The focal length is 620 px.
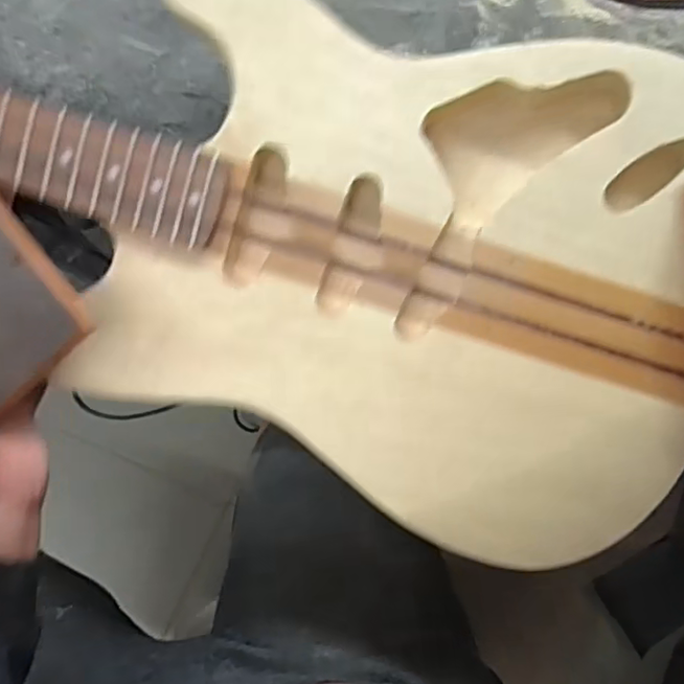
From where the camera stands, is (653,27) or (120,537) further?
(120,537)

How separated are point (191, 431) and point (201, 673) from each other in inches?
34.67

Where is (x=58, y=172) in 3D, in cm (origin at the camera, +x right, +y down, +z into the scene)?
(-16.9, -10.0, 39.8)

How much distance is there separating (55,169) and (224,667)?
1.286ft

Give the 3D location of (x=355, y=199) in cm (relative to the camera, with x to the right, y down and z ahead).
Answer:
(0.9, -8.7, 39.6)

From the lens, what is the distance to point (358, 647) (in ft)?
1.576

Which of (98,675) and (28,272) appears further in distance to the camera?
(98,675)

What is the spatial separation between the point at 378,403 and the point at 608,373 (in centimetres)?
14.2

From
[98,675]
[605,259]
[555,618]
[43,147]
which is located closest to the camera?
[605,259]

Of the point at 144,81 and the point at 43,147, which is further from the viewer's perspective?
the point at 144,81

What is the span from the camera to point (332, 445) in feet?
1.276

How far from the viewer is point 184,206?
38.9cm

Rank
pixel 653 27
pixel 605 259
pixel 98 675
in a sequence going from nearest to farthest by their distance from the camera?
1. pixel 605 259
2. pixel 653 27
3. pixel 98 675

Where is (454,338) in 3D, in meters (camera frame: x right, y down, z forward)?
(0.069, -0.001, 0.374)

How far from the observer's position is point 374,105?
376mm

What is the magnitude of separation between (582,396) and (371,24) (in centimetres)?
32.4

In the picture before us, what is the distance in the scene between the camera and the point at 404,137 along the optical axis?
376 mm

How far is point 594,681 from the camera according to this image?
112.1 cm

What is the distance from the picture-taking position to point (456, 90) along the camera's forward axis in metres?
0.373

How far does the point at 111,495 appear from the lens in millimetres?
1276

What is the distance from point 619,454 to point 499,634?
102.3 centimetres

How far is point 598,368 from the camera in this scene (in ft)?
1.201

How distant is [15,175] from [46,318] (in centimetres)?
10.0
